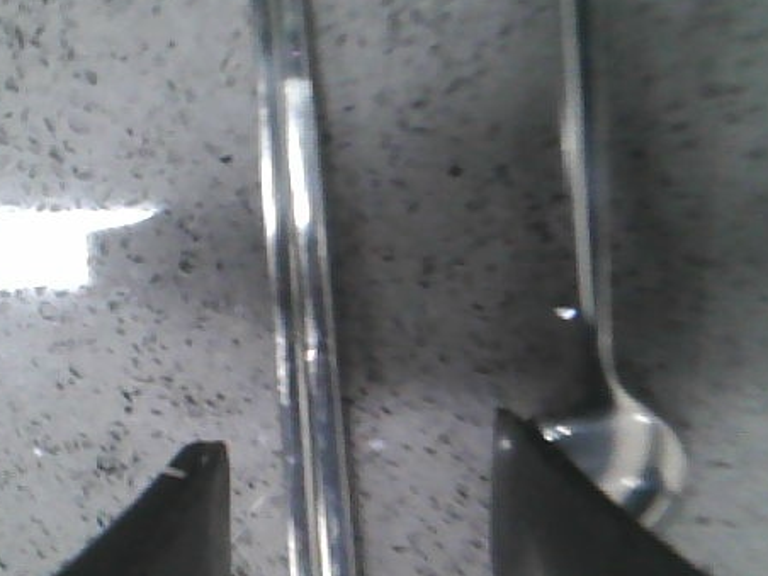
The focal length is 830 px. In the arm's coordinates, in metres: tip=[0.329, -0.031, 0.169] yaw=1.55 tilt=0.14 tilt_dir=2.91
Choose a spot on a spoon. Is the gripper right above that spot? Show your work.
Spoon: pixel (610, 434)
Going straight down, the gripper lands at: (359, 369)
Offset right in the picture ≈ 0.051 m
Offset up in the picture ≈ -0.016 m
Picture right, in the arm's axes = (cos(yaw), sin(yaw)) = (cos(1.55), sin(1.55)) = (0.021, 1.000)
Picture up, in the arm's axes = (-sin(yaw), cos(yaw)) = (-1.000, 0.021)
Move = offset right * picture right + offset up * picture up = 0.051 * (0.021, 1.000) + (-0.016) * (-1.000, 0.021) = (0.017, 0.051) m
Target = tip + move = (0.329, -0.031) + (0.017, 0.051) = (0.346, 0.020) m
Distance to move = sqrt(0.017^2 + 0.051^2) = 0.054 m
Lined up (within 0.02 m)? 0.054 >= 0.02, so no
